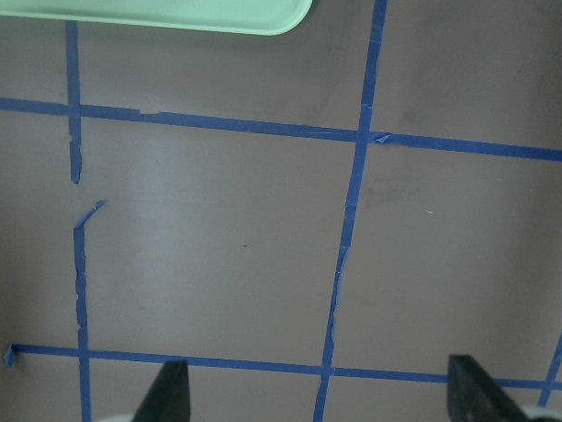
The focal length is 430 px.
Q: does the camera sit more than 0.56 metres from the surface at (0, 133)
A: nope
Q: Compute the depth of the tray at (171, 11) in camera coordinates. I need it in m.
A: 0.333 metres
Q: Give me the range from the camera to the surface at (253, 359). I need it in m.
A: 0.429 metres
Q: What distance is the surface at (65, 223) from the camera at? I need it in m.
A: 0.383 metres
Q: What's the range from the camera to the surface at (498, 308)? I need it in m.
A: 0.416 metres
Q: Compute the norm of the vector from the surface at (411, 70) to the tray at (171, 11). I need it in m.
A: 0.198 metres
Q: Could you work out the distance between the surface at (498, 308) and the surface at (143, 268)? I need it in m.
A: 0.344 metres
